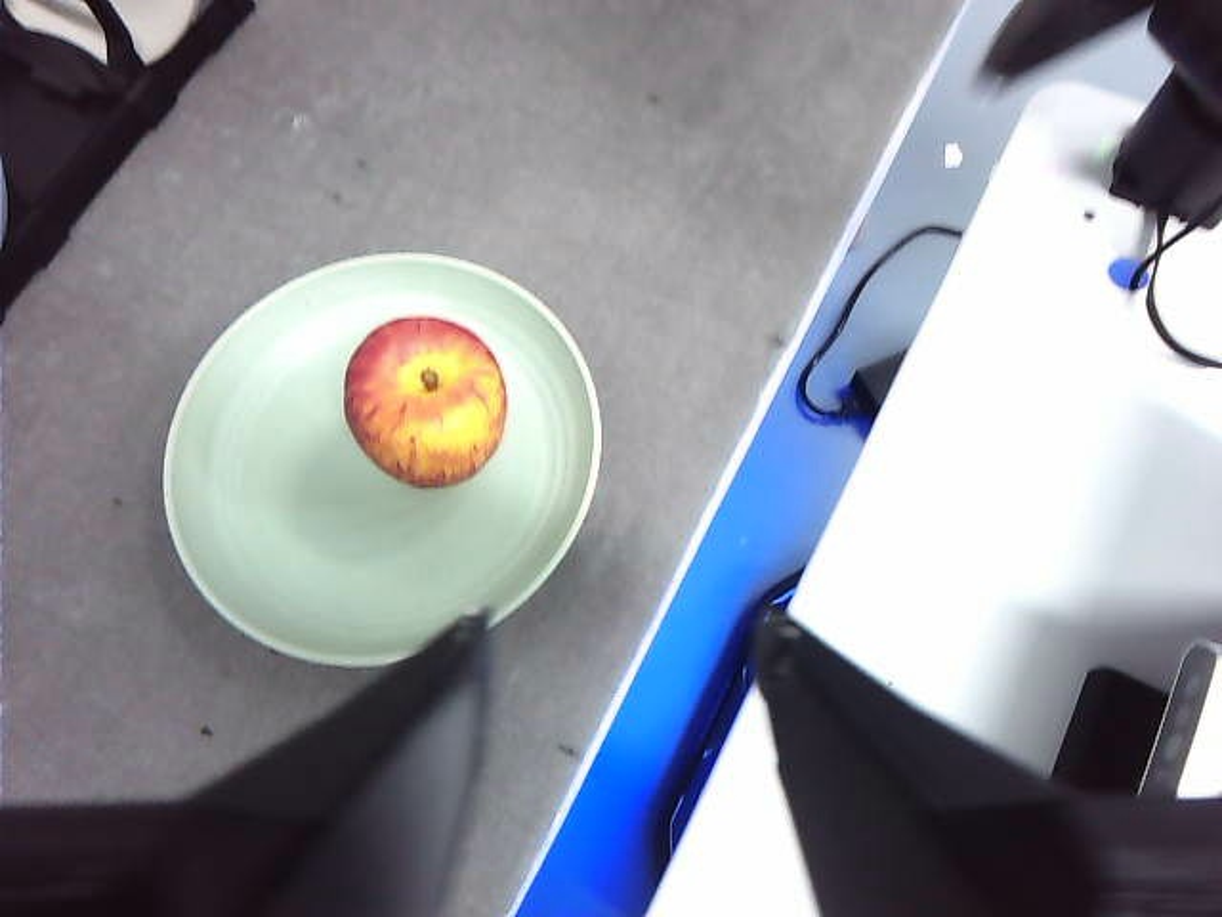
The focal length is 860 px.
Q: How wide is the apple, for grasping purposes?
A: roughly 2.7 inches
